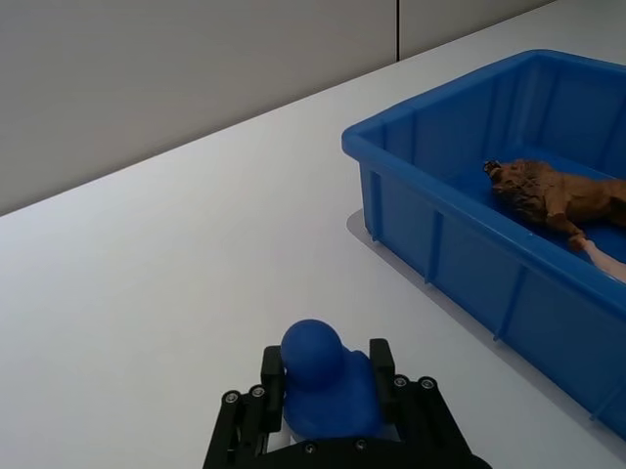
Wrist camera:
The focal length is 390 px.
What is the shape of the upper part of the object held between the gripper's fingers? Round, like a ball
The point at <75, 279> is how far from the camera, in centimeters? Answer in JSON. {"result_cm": 25.1}
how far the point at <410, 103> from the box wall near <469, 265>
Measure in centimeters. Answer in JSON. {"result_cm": 10.4}
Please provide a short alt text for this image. A gripper holding a blue object next to a blue bin with a toy animal inside.
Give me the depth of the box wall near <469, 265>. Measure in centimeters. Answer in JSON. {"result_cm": 17.7}
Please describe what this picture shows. A black gripper holds a rounded blue object above a white surface, beside a blue plastic bin containing a brown toy lion.
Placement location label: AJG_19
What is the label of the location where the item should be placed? AJG_19
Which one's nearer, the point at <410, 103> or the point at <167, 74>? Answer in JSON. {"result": "point at <410, 103>"}
